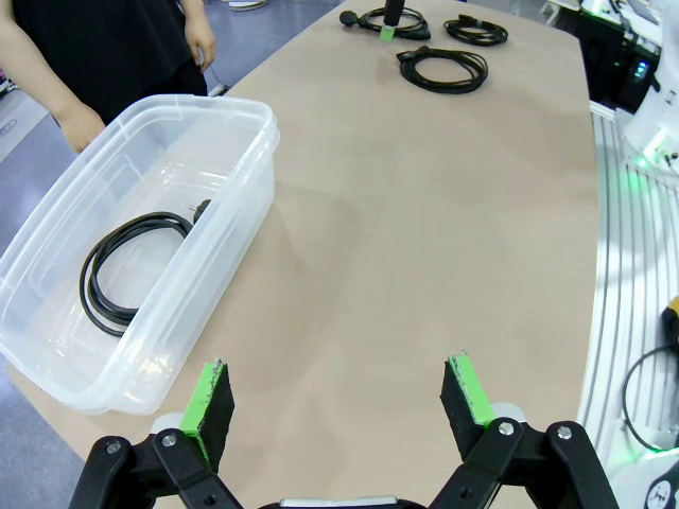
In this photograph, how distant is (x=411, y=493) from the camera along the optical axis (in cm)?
27.2

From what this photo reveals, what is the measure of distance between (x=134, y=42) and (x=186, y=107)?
1.406 feet

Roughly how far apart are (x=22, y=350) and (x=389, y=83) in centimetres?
62.2

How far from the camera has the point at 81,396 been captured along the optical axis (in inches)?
8.16

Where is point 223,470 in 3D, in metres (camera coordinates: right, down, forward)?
(-0.099, 0.180, 0.287)

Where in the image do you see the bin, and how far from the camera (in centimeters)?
(228, 228), 32.8 centimeters

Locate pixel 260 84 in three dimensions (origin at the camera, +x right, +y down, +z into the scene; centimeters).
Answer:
(-13.2, -30.3, 60.2)

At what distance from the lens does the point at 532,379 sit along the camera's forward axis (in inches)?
12.53

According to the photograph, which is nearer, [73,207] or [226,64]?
[73,207]

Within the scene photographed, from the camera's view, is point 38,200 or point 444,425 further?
point 38,200

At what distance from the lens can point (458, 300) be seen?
0.368 metres

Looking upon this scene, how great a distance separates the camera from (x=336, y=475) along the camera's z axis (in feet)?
0.932

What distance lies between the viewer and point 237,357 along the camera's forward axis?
1.133ft

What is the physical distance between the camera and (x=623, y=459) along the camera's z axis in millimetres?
370

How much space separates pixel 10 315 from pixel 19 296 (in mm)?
23

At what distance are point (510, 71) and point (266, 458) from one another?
72.5 centimetres

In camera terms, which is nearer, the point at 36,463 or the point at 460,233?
the point at 460,233

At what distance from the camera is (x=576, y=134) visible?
511mm
